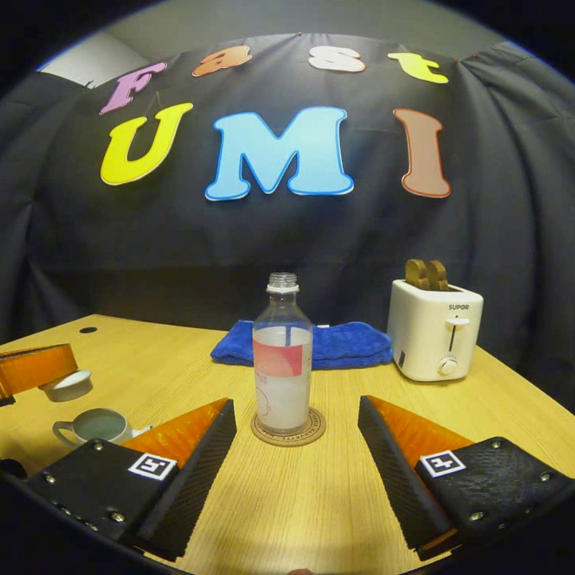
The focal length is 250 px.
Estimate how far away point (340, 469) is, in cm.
18.3
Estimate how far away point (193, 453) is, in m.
0.078
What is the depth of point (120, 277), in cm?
66.4
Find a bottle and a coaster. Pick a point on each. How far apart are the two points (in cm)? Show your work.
Bottle: pixel (283, 363), depth ≈ 21.2 cm
Coaster: pixel (291, 439), depth ≈ 22.9 cm
Offset across the image ≈ 10.7 cm
Depth offset = 22.9 − 21.2 = 1.7 cm
Straight-line distance = √(offset across the image² + depth offset²) = √(10.7² + 1.7²) = 10.8 cm
